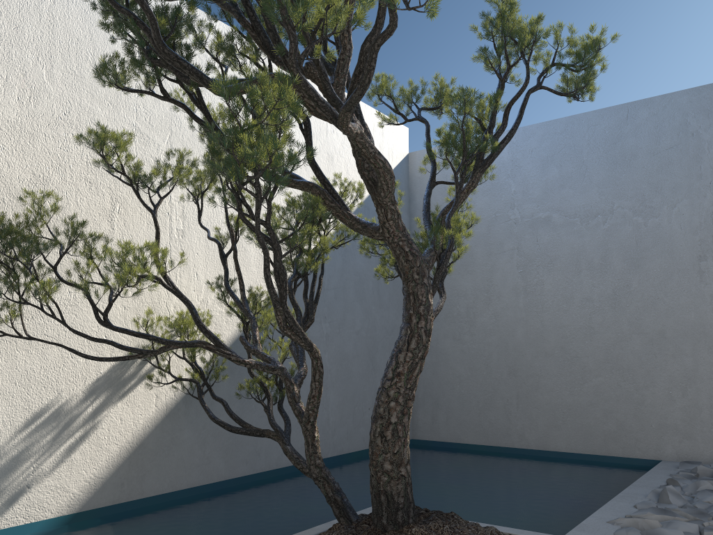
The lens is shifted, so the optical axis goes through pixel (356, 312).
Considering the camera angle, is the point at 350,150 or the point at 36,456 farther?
the point at 350,150

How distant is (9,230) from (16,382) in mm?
804

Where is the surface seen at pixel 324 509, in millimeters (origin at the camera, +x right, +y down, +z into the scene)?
(-173, 1075, 3357)

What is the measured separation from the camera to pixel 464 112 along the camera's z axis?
2.59 metres

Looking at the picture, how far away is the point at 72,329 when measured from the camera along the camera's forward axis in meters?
2.60

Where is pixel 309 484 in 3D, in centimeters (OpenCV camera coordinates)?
(-31, 112, 401)

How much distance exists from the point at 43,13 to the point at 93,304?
160 cm

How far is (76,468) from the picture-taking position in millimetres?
3136

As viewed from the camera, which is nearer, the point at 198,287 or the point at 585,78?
the point at 585,78

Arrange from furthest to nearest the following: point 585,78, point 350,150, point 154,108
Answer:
point 350,150 → point 154,108 → point 585,78

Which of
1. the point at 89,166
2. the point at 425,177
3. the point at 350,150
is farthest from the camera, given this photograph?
the point at 425,177

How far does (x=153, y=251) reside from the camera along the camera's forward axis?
2.48 metres

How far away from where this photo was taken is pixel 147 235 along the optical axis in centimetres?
354

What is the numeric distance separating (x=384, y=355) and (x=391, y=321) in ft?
1.09

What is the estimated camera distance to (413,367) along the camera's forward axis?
244 cm

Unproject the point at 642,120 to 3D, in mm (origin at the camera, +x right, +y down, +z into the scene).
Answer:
(2211, -1485, 4763)

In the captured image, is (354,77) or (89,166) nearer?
(354,77)

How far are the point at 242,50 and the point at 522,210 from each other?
3.23 m

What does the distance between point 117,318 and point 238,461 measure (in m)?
1.27

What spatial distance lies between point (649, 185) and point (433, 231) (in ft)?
9.45

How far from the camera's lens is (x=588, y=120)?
5001 mm

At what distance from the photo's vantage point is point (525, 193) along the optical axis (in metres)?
5.28

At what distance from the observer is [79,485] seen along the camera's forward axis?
3143mm
